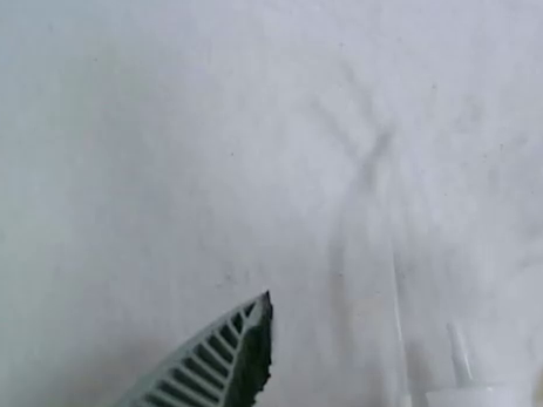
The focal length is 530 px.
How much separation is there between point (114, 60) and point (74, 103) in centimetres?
2.3

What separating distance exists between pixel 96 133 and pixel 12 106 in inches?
1.47

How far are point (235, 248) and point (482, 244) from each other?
0.084 meters

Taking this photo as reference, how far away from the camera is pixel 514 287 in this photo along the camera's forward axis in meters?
0.166

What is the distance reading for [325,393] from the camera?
162mm

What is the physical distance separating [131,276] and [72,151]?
5.4cm

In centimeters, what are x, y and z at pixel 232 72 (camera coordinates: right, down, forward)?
(-1.5, -5.1, 20.7)

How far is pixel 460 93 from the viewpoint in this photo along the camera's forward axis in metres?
0.194

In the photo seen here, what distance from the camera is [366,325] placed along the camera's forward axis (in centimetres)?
16.8

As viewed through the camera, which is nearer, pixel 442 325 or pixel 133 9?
pixel 442 325

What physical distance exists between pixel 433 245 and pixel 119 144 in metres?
0.118

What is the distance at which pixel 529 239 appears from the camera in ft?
0.561

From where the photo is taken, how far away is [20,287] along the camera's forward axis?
188 millimetres

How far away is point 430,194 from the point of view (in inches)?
7.13

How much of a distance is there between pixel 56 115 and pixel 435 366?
16.3cm

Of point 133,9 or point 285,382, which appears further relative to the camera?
point 133,9

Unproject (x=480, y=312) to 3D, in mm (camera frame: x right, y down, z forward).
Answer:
(67, 35, 165)

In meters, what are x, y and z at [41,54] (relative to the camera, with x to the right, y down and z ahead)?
(-0.091, -0.059, 0.218)

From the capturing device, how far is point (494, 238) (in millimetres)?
173

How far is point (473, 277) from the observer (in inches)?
6.65
